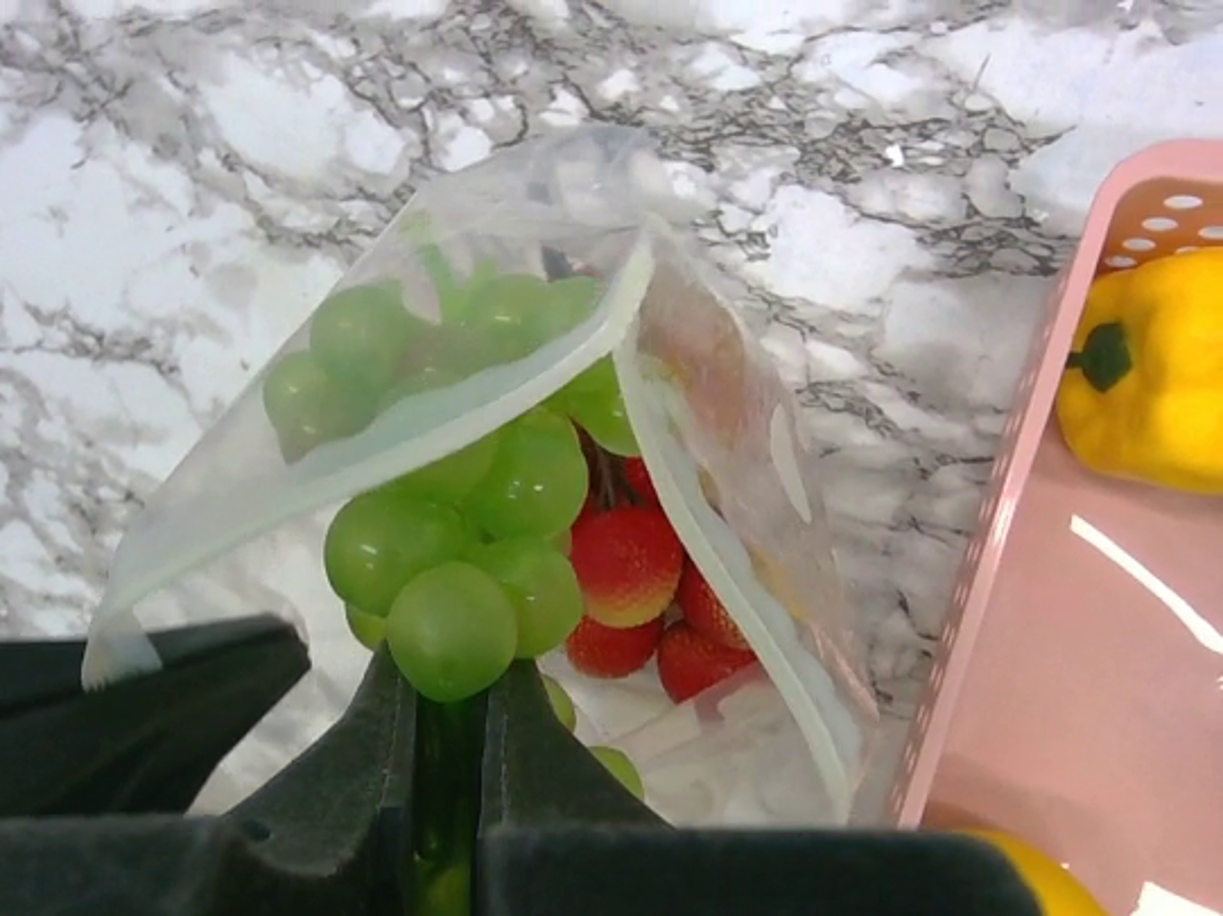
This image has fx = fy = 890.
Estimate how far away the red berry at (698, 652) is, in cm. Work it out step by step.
Physical span: about 2.3 cm
Opposite edges: (681, 622), (716, 683)
Span in the image = sqrt((716 - 681)^2 + (683 - 622)^2) = 70 px
Distance = focal length * physical span / span in the image = 890 * 2.3 / 70 = 29.2 cm
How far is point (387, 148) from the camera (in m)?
0.39
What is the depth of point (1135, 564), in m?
0.31
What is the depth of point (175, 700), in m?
0.15
